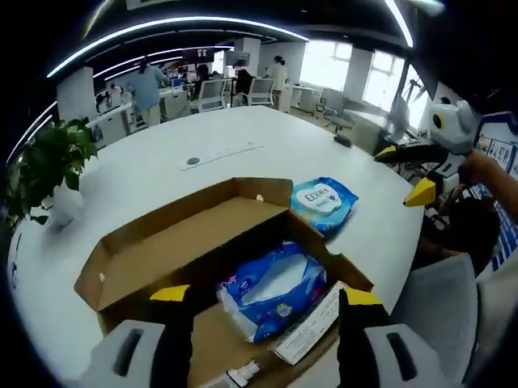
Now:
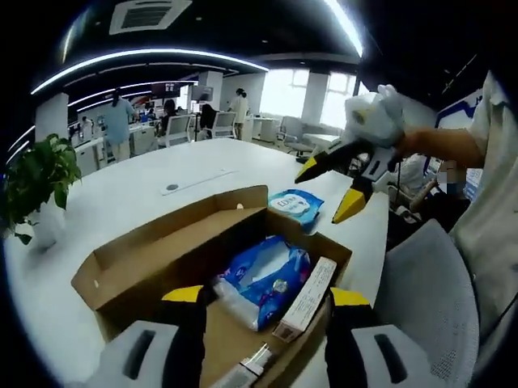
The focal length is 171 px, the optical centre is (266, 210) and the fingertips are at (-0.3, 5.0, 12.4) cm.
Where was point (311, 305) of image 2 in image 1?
[309, 341]
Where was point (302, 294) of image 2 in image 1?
[304, 326]
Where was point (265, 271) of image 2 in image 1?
[274, 287]
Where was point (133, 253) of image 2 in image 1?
[143, 242]
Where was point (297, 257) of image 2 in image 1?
[311, 278]
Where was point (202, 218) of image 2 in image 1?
[219, 203]
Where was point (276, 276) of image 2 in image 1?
[282, 299]
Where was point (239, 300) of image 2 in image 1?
[238, 314]
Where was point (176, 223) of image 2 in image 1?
[189, 209]
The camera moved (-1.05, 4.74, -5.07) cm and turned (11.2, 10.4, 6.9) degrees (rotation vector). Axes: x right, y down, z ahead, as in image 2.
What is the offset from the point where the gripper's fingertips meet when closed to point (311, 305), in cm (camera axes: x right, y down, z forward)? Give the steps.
In image 1: (309, 341)
Lens distortion: too large to triangulate
Depth ≈ 16.6 cm
Right of the camera ≈ 5.0 cm
Down from the camera ≈ 10.7 cm
Offset = (right, down, depth) - fingertips = (5.0, 10.7, 16.6) - (-0.3, 5.0, 12.4) = (5.3, 5.7, 4.2) cm
Would closing now pinch that exact spot? no
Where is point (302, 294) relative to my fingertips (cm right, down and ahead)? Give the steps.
In image 1: (304, 326)
Lens distortion: too large to triangulate
Depth ≈ 17.9 cm
Right of the camera ≈ 4.1 cm
Down from the camera ≈ 9.7 cm
Offset = (right, down, depth) - fingertips = (4.1, 9.7, 17.9) - (-0.3, 5.0, 12.4) = (4.4, 4.7, 5.5) cm
Would closing now pinch that exact spot? no
